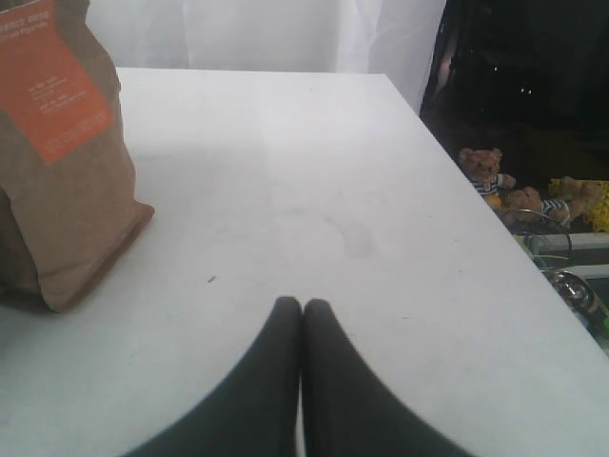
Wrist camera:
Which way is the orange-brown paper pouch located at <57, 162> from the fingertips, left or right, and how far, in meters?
0.147 meters left
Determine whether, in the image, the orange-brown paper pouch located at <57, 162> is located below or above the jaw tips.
above
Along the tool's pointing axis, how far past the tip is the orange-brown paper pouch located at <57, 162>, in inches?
7.1 inches
